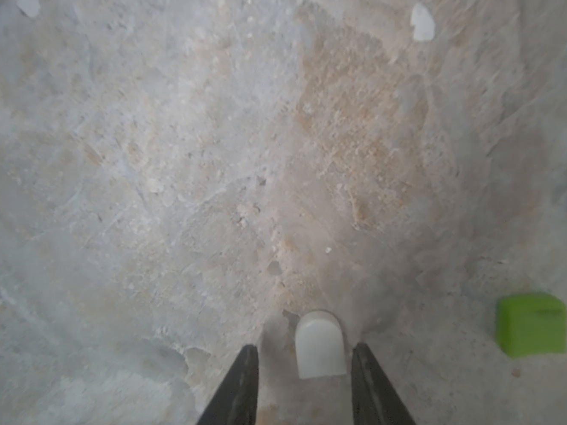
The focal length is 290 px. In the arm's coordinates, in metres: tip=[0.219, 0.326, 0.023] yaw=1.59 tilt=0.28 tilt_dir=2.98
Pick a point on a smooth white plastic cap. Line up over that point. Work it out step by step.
Smooth white plastic cap: pixel (321, 345)
Spot straight below the gripper: (304, 342)
Error right in the picture ≈ 0.006 m
Error up in the picture ≈ -0.001 m
Picture right, in the arm's axes = (cos(yaw), sin(yaw)) = (cos(1.59), sin(1.59)) = (-0.019, 1.000)
Picture up, in the arm's axes = (-sin(yaw), cos(yaw)) = (-1.000, -0.019)
Move = error right · picture right + error up · picture up = 0.006 · (-0.019, 1.000) + (-0.001) · (-1.000, -0.019) = (0.001, 0.006) m
Goal = tip + move = (0.219, 0.326) + (0.001, 0.006) = (0.220, 0.332) m
Distance to move = √(0.001² + 0.006²) = 0.006 m
Lined up before moving (within 0.02 m)? 0.006 < 0.02, so yes
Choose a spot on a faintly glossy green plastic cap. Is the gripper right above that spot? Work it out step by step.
Faintly glossy green plastic cap: pixel (530, 324)
Spot straight below the gripper: (304, 342)
Error right in the picture ≈ 0.074 m
Error up in the picture ≈ 0.011 m
Picture right, in the arm's axes = (cos(yaw), sin(yaw)) = (cos(1.59), sin(1.59)) = (-0.019, 1.000)
Picture up, in the arm's axes = (-sin(yaw), cos(yaw)) = (-1.000, -0.019)
Move = error right · picture right + error up · picture up = 0.074 · (-0.019, 1.000) + 0.011 · (-1.000, -0.019) = (-0.012, 0.074) m
Goal = tip + move = (0.219, 0.326) + (-0.012, 0.074) = (0.207, 0.400) m
Distance to move = √((-0.012)² + 0.074²) = 0.075 m
Lined up (within 0.02 m)? 0.075 ≥ 0.02, so no
